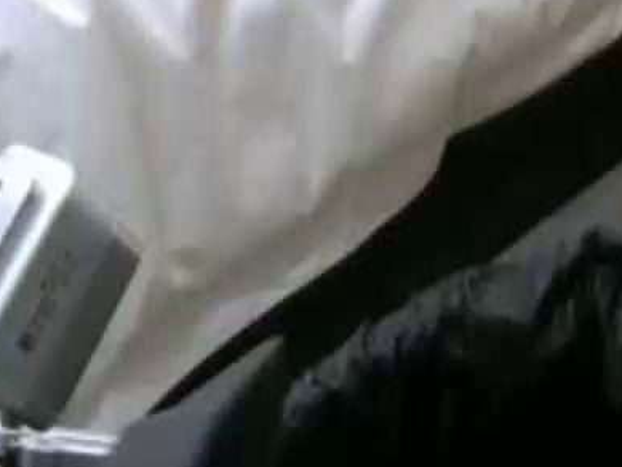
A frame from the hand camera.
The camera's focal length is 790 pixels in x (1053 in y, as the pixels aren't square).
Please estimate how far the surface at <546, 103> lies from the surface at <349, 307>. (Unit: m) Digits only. 0.239
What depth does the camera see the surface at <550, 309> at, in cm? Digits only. 24.0
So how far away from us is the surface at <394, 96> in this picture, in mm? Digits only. 587
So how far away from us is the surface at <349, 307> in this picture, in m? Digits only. 0.656
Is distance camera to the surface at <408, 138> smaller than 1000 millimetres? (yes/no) yes
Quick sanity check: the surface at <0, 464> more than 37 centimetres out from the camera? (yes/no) no
